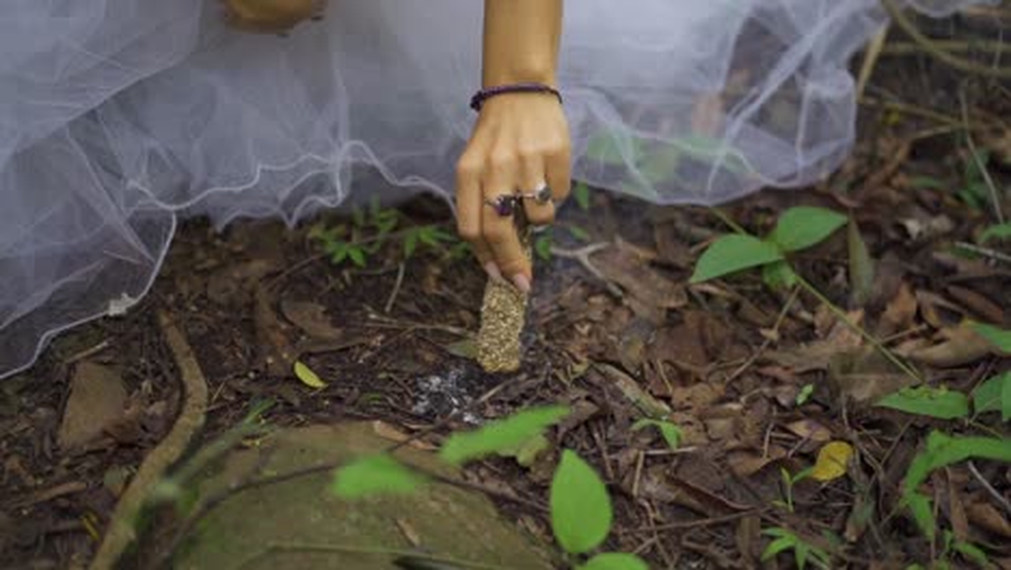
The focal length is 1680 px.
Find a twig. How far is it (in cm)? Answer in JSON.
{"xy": [979, 160], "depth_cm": 147.4}
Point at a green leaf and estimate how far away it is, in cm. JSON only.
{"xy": [500, 435], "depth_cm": 93.1}
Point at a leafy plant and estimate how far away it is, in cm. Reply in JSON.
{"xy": [770, 247], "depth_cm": 134.4}
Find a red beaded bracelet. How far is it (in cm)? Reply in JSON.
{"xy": [510, 89], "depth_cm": 114.4}
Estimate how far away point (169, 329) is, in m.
1.260
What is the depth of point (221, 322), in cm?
127.8
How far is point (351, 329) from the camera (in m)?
1.281
